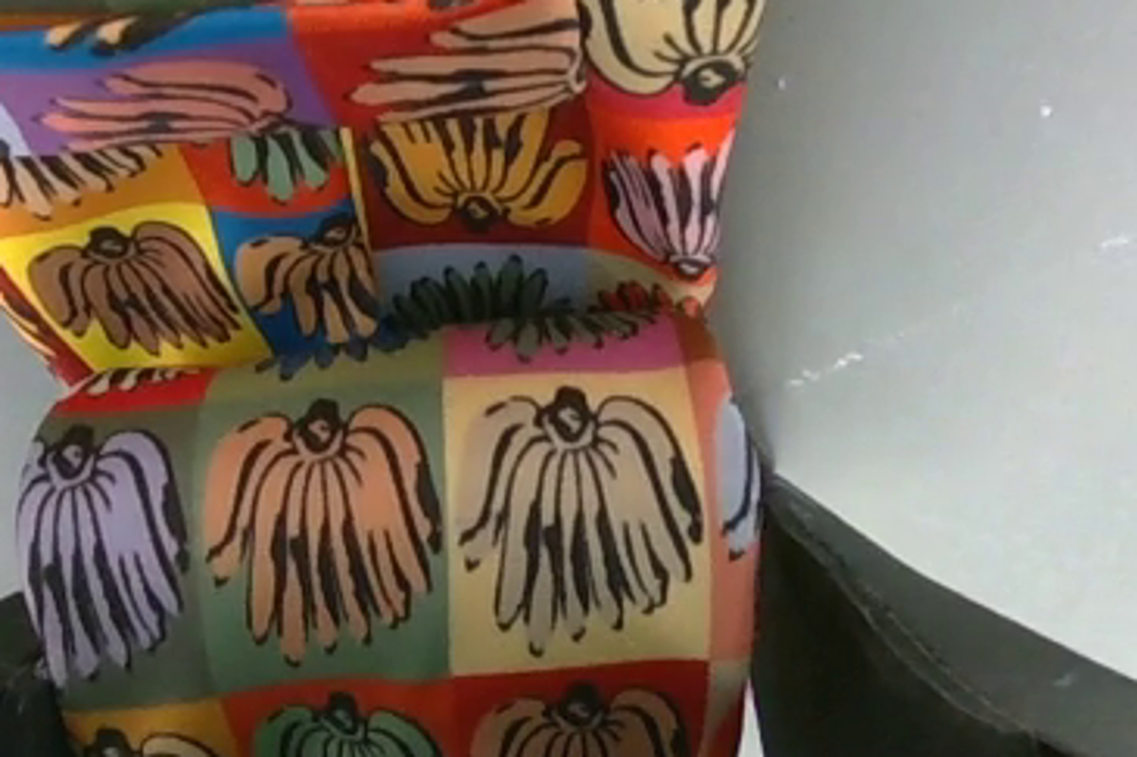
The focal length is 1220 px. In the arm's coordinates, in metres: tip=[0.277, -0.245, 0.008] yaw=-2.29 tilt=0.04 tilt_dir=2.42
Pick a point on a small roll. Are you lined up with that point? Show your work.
Small roll: at (397, 593)
Spot straight below the gripper: (478, 501)
Error right in the picture: about -0.005 m
Error up in the picture: about 0.046 m (as if seen from straight overhead; perspective puts the point's pixel below the landing spot)
Picture right, in the arm's axes = (cos(yaw), sin(yaw)) = (cos(-2.29), sin(-2.29)) = (-0.659, -0.752)
Picture up, in the arm's axes = (-sin(yaw), cos(yaw)) = (0.752, -0.659)
Move = error right * picture right + error up * picture up = -0.005 * (-0.659, -0.752) + 0.046 * (0.752, -0.659) = (0.038, -0.027) m
New position = tip + move = (0.277, -0.245) + (0.038, -0.027) = (0.315, -0.272) m
Distance to move = sqrt(0.038^2 + (-0.027)^2) = 0.047 m
Lined up (within 0.02 m)? 0.047 >= 0.02, so no
